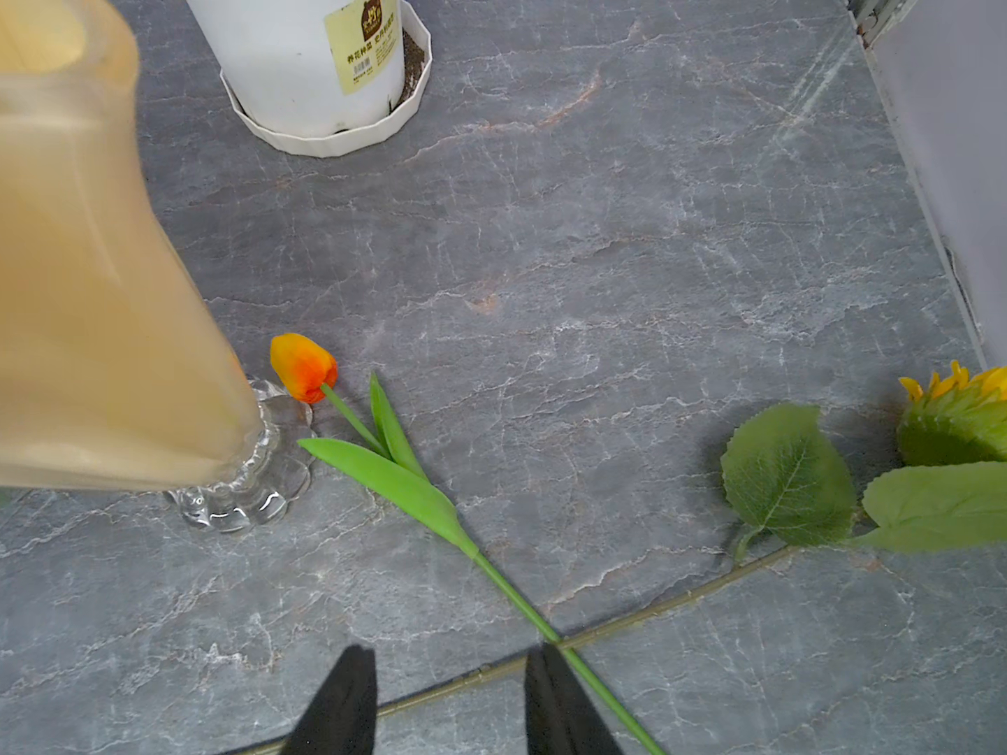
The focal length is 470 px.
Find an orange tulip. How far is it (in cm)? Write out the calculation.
Pixel: (305, 365)
Edge pixels: (271, 340), (322, 384)
Span in the image = sqrt((322 - 271)**2 + (384 - 340)**2) = 67 px
Real span ~ 4.0 cm
Depth = focal length * real span / span in the image = 470 * 4.0 / 67 = 28.1 cm
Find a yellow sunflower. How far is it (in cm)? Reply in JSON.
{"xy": [998, 414], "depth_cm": 22.4}
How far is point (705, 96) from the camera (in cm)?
37.3
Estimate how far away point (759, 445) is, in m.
0.26
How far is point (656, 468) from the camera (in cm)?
27.7
